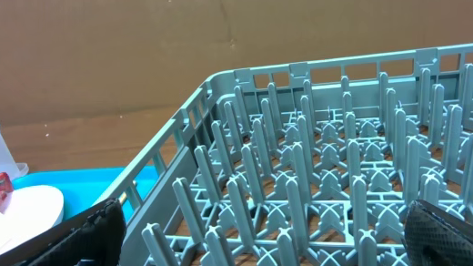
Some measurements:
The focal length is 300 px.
Question: How far do I shift left or right to line up with the dish rack seen at column 304, row 162 (centimetres)? Answer in a sentence.
Answer: To line the gripper up with the dish rack seen at column 304, row 162, it needs to move 3.9 cm to the right.

Question: Give the along-axis distance from the fingertip plane to the dish rack seen at column 304, row 162. In centimetres, please. Answer in a sentence.
Answer: The approach-axis offset between the TCP and the dish rack seen at column 304, row 162 is 17.4 cm.

